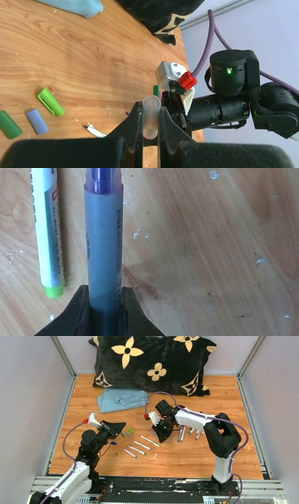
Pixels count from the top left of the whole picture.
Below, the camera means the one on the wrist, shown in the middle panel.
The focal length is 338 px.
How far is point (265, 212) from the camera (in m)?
0.124
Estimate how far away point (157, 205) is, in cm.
13.4
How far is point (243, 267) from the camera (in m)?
0.137
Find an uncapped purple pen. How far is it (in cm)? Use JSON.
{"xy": [104, 219], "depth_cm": 9.4}
